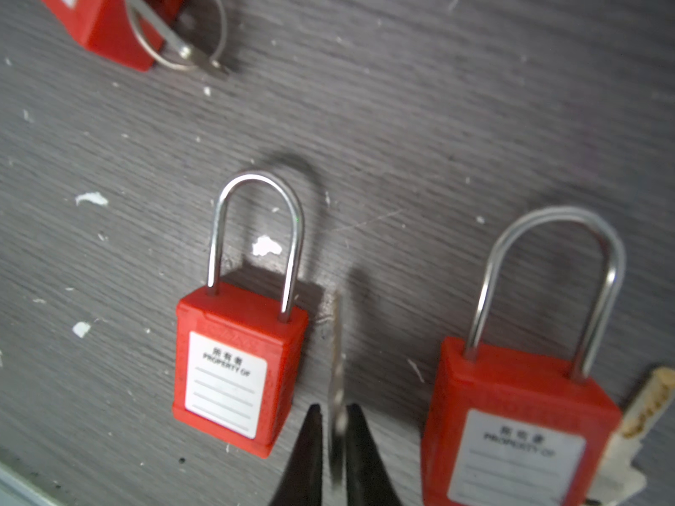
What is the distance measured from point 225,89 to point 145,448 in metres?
0.162

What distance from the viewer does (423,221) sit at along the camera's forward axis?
3.33 inches

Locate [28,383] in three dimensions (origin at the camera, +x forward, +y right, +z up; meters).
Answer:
(0.152, -0.167, -0.066)

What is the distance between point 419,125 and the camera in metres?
0.079

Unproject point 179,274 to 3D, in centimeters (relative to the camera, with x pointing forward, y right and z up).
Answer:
(11.1, -6.2, -0.8)

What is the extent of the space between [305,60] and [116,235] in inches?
3.77

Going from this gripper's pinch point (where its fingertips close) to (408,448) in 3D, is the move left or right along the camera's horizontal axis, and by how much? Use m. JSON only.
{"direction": "right", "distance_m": 0.028}

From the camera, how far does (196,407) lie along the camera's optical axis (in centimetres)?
9.8

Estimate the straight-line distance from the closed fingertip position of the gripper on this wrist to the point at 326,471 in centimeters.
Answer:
4.0

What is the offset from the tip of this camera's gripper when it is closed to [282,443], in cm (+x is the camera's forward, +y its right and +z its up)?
(2.5, -2.2, -2.4)

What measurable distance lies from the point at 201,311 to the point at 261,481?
89 mm

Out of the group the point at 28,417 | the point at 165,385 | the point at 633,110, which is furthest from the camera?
the point at 28,417

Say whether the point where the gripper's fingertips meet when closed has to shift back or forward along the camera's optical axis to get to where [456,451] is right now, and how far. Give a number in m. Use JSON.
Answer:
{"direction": "back", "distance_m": 0.017}

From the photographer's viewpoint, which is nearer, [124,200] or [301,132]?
[301,132]

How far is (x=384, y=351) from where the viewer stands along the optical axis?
98 mm

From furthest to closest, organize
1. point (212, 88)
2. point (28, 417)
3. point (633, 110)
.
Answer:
point (28, 417) > point (212, 88) > point (633, 110)

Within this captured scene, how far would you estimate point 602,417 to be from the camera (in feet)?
0.218

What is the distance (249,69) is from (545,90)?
0.265 ft

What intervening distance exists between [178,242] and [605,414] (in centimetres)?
13.5

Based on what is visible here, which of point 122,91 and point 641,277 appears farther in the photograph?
point 122,91

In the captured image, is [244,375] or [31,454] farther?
[31,454]

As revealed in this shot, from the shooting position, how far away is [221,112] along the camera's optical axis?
0.299 ft

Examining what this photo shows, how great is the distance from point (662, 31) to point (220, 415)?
152 millimetres

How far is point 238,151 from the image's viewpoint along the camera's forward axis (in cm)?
9.3

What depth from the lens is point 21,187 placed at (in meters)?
0.119

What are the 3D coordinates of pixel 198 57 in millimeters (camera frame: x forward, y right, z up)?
(77, -37, 49)

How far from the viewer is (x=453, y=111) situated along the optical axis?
76 millimetres
